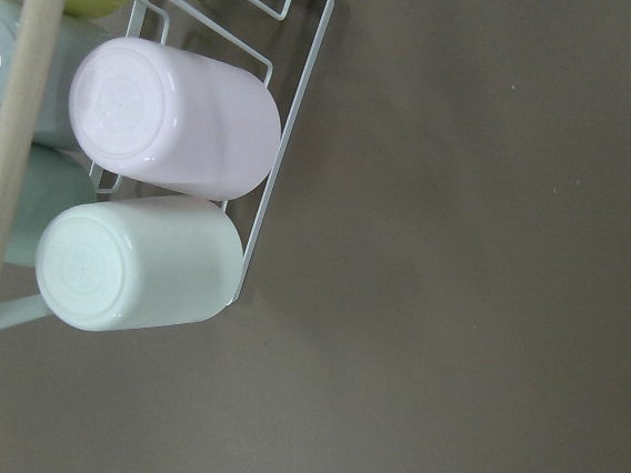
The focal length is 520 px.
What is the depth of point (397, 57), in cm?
34.8
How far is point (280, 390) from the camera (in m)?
0.39
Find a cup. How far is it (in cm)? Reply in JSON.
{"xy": [173, 119], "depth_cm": 20.9}
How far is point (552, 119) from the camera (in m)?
0.34
